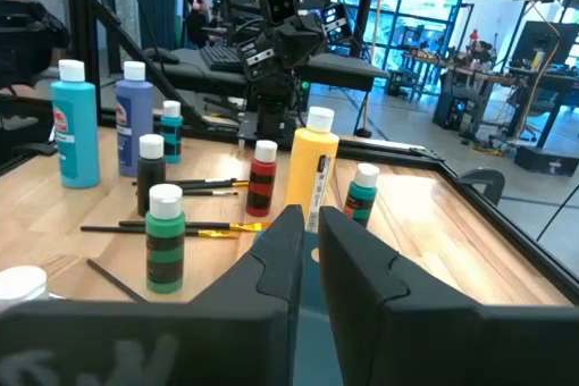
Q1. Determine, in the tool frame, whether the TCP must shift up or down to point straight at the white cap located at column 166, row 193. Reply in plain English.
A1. To aim directly at the white cap located at column 166, row 193, the end effector must shift, in its own frame, down.

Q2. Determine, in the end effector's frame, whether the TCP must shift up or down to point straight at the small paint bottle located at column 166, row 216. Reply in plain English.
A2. In the gripper's frame, the vertical direction toward the small paint bottle located at column 166, row 216 is down.

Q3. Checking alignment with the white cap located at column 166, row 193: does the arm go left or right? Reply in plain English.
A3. The side of the gripper that the white cap located at column 166, row 193 is on is the left.

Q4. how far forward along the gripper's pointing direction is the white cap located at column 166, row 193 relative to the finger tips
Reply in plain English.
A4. The approach-axis offset between the TCP and the white cap located at column 166, row 193 is 19.0 cm.

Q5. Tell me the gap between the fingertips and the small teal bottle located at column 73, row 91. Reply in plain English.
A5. Straight-line range from the fingertips to the small teal bottle located at column 73, row 91: 42.7 cm.

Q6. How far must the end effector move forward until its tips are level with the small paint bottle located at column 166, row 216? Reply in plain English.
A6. The approach-axis offset between the TCP and the small paint bottle located at column 166, row 216 is 18.3 cm.

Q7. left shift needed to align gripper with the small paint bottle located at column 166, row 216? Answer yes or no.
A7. Yes

